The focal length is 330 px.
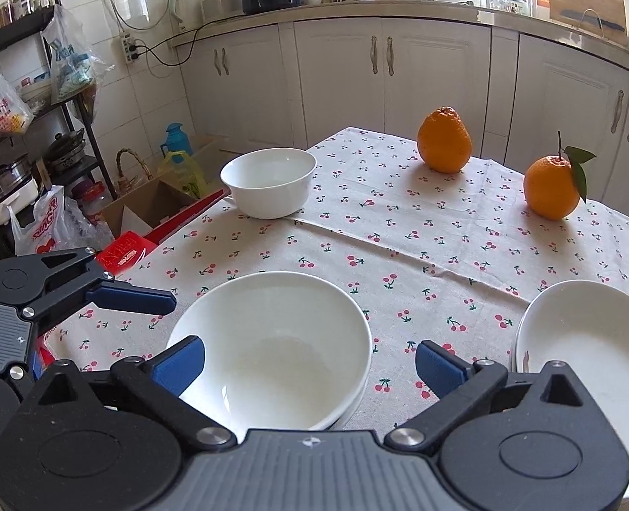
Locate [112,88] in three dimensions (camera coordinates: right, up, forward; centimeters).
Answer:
(-103.1, 86.5, 129.3)

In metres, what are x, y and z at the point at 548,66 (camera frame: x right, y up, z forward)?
(0.683, 0.560, 0.659)

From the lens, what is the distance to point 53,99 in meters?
0.84

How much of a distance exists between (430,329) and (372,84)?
107.0 cm

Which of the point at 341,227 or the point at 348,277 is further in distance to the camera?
the point at 341,227

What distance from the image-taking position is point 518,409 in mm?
57

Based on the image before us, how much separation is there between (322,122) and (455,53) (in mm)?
634

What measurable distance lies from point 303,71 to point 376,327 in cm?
123.8

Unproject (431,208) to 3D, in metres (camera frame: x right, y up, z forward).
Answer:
(0.141, 0.057, 0.377)

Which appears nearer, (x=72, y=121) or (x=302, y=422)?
(x=302, y=422)

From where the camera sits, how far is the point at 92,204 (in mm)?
1202

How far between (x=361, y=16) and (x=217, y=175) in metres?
1.19

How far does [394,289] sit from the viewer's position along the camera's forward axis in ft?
0.93

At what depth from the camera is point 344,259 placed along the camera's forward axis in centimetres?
32.0

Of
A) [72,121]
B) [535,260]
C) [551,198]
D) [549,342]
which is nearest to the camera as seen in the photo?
[549,342]

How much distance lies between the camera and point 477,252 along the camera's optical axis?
312 mm

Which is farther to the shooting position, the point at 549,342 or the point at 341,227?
the point at 341,227

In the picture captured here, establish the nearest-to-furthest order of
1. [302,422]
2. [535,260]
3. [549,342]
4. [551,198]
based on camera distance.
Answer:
1. [302,422]
2. [549,342]
3. [535,260]
4. [551,198]

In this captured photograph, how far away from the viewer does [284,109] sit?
4.497 feet

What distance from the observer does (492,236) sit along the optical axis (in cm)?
33.0

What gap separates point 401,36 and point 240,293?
3.509 feet

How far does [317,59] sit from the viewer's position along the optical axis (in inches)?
44.08

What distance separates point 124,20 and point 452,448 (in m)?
1.94
